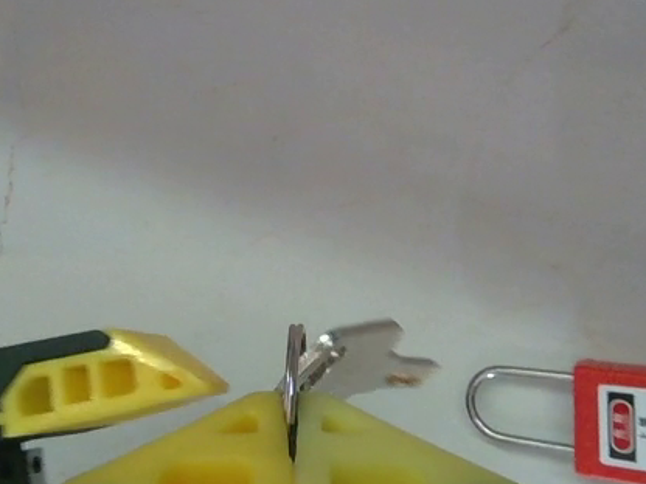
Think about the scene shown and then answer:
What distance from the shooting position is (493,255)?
0.26 m

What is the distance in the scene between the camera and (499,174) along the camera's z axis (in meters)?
0.26

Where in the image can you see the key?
(370, 360)

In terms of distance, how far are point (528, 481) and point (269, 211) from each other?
16.9 centimetres

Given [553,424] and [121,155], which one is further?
[121,155]

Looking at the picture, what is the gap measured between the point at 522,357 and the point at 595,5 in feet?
0.47

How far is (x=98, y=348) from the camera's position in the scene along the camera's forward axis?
178 millimetres

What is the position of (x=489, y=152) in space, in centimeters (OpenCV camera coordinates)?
(7.0, -3.8, 26.1)

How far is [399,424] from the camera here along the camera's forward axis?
0.28 metres

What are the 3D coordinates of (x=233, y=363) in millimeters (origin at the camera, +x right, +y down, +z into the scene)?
(-47, 64, 324)

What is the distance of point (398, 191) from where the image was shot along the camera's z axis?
0.28 metres

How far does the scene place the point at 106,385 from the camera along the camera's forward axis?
0.586ft

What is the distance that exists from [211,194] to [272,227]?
4.5cm

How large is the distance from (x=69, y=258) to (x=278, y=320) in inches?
6.67

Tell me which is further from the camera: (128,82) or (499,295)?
(128,82)

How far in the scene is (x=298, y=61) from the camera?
1.016 feet

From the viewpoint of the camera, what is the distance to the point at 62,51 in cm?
40.7

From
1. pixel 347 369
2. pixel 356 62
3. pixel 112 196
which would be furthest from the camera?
pixel 112 196
